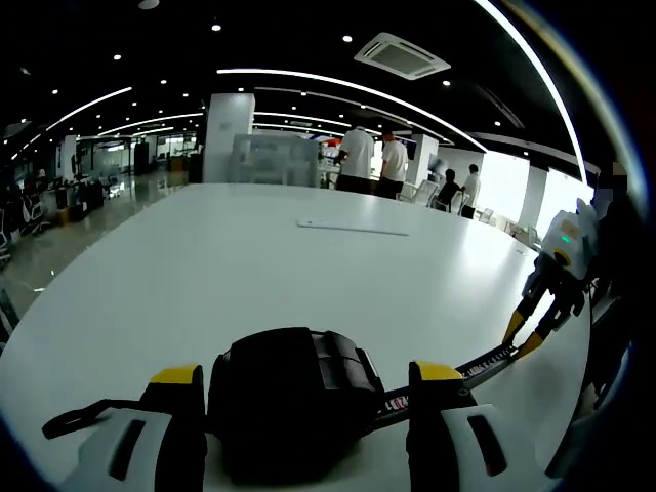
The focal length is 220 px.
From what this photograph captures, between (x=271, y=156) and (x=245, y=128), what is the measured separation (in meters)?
3.717

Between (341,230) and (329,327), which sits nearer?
(329,327)

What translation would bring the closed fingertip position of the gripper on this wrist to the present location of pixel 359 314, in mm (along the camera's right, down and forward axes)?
(41, 2, 116)

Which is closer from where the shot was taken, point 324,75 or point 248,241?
point 248,241

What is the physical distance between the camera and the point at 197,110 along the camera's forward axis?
409.1 centimetres

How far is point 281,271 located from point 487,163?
6660 millimetres

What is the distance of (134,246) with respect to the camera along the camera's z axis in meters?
0.276

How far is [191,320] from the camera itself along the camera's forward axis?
0.591 feet

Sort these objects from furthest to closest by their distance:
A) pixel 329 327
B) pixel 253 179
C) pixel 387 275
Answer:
pixel 253 179 → pixel 387 275 → pixel 329 327

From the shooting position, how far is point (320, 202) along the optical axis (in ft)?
2.277

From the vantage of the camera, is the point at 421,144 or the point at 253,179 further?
the point at 421,144

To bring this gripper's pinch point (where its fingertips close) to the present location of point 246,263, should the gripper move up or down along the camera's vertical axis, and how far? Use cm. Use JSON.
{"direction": "up", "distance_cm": 5.1}

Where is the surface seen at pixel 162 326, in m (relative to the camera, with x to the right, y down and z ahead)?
(-0.150, 0.065, 0.162)

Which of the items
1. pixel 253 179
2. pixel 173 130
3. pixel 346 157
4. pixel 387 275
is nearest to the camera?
pixel 387 275

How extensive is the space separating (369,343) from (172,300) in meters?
0.210

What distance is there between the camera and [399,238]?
49.2 cm

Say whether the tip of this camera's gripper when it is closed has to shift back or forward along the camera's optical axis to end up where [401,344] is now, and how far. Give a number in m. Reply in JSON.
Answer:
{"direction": "forward", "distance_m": 0.079}

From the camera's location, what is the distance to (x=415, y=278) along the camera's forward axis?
324 mm

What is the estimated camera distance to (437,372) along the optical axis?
0.085 m

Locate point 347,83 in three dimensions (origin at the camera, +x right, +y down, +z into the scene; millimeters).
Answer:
(550, -3295, 3092)

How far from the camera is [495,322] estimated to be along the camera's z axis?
23.5cm

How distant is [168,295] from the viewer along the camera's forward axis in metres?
0.201

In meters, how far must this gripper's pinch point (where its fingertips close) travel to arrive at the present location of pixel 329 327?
0.092

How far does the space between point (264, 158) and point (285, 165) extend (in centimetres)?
11.6

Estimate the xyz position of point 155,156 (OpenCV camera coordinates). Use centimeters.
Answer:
(-465.3, -292.0, 439.4)

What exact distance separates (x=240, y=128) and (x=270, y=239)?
14.932ft

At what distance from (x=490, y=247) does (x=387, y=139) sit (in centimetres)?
271.2
